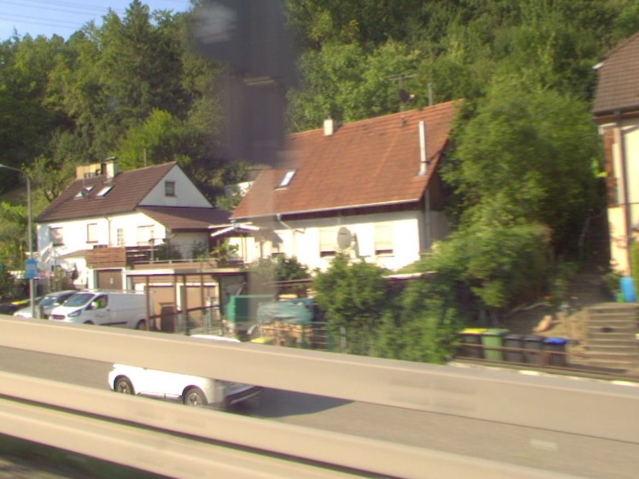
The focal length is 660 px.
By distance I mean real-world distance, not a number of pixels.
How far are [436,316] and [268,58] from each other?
15394mm

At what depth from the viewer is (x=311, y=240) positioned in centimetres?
3074

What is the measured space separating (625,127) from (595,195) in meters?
8.64

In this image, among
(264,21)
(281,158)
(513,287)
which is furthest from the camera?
(513,287)

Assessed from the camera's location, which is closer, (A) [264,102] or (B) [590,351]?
(A) [264,102]

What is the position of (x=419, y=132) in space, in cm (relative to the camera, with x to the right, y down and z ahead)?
(438, -459, 2972)

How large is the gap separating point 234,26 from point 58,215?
4350 centimetres

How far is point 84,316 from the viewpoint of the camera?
29.0m

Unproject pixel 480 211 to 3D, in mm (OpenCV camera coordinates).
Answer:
(6002, -1009, 25471)

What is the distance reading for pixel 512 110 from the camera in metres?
24.2

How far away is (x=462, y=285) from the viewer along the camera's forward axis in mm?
20918

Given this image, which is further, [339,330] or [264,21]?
[339,330]

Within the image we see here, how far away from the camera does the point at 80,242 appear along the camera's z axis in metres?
42.1

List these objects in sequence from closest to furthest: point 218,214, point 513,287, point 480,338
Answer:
point 480,338
point 513,287
point 218,214

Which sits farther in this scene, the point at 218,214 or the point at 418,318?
the point at 218,214

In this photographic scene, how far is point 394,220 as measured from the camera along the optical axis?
28.0 metres

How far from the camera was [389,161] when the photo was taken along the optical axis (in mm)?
29260

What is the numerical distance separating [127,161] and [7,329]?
77.9 feet

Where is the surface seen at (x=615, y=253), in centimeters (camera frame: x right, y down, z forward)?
(1052, 45, 2476)

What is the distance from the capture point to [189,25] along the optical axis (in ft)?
9.12

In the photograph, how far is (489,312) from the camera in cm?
2341

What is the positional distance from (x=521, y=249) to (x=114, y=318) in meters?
18.6

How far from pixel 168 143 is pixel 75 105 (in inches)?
1153
